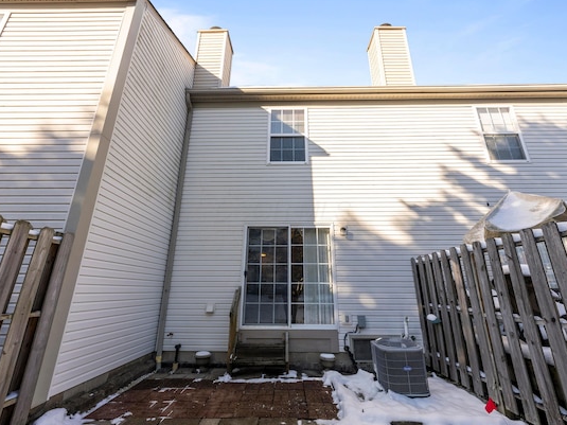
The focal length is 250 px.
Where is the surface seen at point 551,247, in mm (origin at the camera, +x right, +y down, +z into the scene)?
(2212, 287, 2085)

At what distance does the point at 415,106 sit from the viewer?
5992 millimetres

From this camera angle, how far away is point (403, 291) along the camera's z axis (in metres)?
4.74

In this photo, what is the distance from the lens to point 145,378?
390 centimetres

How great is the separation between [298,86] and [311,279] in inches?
174

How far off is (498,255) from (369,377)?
8.22 ft

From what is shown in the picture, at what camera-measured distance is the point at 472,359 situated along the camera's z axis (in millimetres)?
3028

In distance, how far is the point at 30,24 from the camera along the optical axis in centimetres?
416

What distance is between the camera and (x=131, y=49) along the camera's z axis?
4089 mm

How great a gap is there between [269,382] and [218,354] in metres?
1.21

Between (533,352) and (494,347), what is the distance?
47 cm

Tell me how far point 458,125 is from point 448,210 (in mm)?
2165

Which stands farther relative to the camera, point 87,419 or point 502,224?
point 502,224

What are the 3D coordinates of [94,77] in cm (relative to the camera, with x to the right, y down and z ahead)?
(-288, -205, 382)

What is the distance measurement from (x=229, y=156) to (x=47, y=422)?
4709mm

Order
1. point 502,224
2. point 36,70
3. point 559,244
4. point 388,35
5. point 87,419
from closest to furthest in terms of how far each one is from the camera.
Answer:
point 559,244 → point 87,419 → point 502,224 → point 36,70 → point 388,35

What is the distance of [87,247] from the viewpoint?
313 cm

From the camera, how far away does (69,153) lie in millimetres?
3415

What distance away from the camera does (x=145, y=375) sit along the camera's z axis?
4043 mm

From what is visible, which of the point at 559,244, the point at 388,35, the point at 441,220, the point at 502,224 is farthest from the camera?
the point at 388,35

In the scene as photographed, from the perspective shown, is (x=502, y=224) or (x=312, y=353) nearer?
(x=502, y=224)

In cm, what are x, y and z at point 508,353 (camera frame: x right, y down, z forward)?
(229, 144, 259)

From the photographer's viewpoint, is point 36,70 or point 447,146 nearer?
point 36,70
